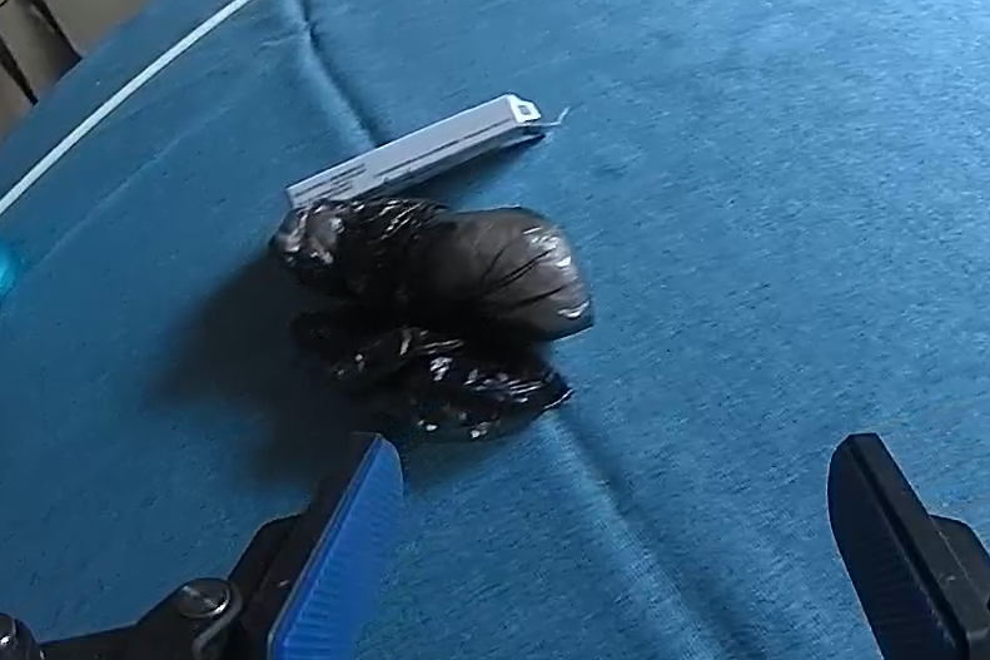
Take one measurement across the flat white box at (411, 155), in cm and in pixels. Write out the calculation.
Real size ≈ 11.1 cm
Edges: (287, 200), (540, 110)
Size in pixels = √((540 − 287)² + (200 − 110)²) = 269 px
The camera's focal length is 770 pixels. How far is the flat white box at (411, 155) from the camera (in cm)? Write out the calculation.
Depth = focal length × real size / size in pixels = 770 × 11.1 / 269 = 31.8 cm
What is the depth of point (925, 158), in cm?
30.1
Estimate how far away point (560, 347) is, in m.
0.270
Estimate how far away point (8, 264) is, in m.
0.367
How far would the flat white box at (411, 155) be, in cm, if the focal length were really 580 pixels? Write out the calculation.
Depth = focal length × real size / size in pixels = 580 × 11.1 / 269 = 23.9 cm
